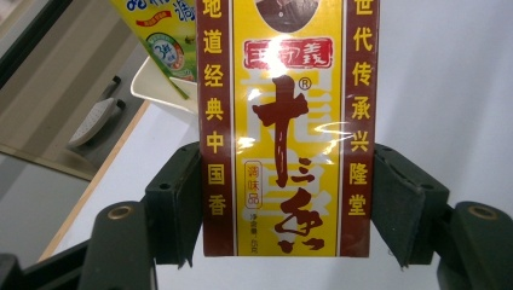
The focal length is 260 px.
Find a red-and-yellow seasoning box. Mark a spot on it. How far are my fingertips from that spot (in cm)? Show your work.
Where the fingertips would meet: pixel (279, 162), depth ≈ 11.4 cm
Red-and-yellow seasoning box: pixel (287, 51), depth ≈ 7.6 cm
Forward = object depth - fingertip depth = 7.6 - 11.4 = -3.8 cm
Right of the fingertips ≈ -0.1 cm
Down from the fingertips ≈ -3.5 cm
Total distance = √(forward² + right² + down²) = √((-3.8)² + (-0.1)² + (-3.5)²) = 5.2 cm
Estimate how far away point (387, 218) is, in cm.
7.5
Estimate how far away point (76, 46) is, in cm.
117.1
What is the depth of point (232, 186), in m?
0.082
